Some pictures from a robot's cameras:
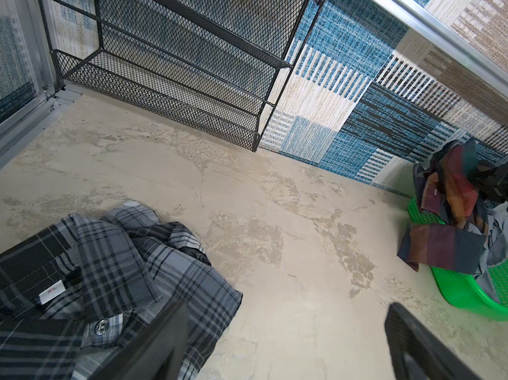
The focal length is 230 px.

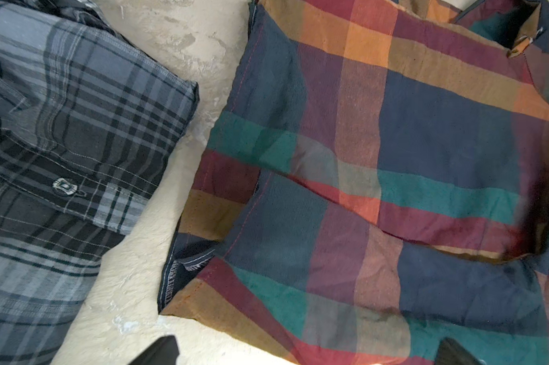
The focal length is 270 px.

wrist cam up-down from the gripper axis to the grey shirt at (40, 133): Up 4.5 cm.
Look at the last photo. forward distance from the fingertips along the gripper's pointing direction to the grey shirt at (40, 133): 11.4 cm.
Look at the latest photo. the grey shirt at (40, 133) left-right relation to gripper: Left.
